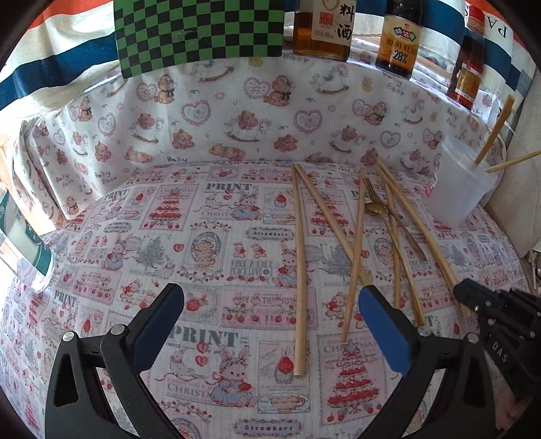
Prompt: What's the straight distance from the spot at pixel 265,306 over to the spot at pixel 280,195? (Unit: m) Round it. Return JSON.
Response: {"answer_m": 0.13}

Prompt: Report the point-to-point distance between the spot at pixel 360,301 and the spot at pixel 334,222. (Unit: m) Round it. Return JSON.
Response: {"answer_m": 0.11}

Prompt: Between the spot at pixel 128,219 and the spot at pixel 265,306, which is at greater depth? Return JSON.
Response: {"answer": "spot at pixel 128,219"}

Prompt: From the camera's point of view, is the spot at pixel 334,222 or the spot at pixel 360,301 farther away? Return JSON.
Response: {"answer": "spot at pixel 334,222"}

Prompt: Guess how far the spot at pixel 156,100 is from the lens. (Unit: m) Round it. Return JSON.
Response: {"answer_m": 0.19}

